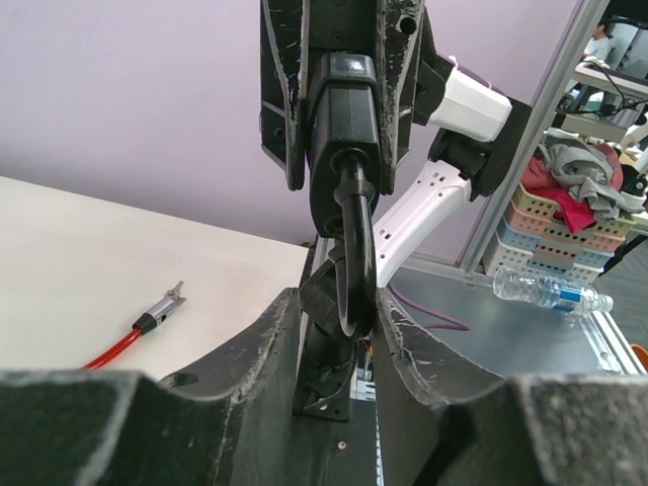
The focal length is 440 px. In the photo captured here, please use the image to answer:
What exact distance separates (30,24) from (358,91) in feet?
2.580

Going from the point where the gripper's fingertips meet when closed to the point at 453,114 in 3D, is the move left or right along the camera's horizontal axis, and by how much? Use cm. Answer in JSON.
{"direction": "right", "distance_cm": 12.6}

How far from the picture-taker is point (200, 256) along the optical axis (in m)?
0.728

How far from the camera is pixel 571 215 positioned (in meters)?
0.708

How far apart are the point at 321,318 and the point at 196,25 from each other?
49.9 centimetres

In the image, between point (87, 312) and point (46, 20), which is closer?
point (87, 312)

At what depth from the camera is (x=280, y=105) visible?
210 millimetres

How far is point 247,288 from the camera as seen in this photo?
689 mm

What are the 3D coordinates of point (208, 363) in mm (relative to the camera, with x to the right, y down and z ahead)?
(-22, 23, 84)

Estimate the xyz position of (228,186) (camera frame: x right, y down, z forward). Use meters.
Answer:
(-0.179, -0.106, 0.828)

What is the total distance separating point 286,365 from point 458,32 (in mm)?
677

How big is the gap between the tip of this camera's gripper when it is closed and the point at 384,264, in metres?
0.366

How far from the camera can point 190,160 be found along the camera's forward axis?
80.5cm

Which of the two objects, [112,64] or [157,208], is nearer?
[112,64]

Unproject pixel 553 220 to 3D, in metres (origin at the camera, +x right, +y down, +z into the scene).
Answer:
(0.400, -0.040, 0.740)

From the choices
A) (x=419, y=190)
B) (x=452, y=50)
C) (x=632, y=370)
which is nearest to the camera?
(x=419, y=190)

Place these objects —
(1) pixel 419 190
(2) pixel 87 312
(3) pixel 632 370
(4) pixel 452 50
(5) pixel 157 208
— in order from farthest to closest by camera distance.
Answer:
(5) pixel 157 208 > (3) pixel 632 370 > (4) pixel 452 50 > (2) pixel 87 312 > (1) pixel 419 190

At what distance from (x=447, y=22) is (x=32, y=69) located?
0.677 meters

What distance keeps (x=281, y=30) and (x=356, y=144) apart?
0.084 meters

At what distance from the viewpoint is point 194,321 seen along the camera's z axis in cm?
61.3

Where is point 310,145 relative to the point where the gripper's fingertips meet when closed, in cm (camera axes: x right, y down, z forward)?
(-0.9, -5.6, 2.2)

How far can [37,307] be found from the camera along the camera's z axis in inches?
22.89

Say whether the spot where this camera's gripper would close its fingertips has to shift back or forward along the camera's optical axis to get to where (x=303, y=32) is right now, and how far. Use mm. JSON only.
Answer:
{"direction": "forward", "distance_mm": 36}

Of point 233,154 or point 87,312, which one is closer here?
point 87,312

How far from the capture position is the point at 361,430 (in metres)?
0.519

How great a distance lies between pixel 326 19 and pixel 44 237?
663mm

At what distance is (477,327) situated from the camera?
720 millimetres
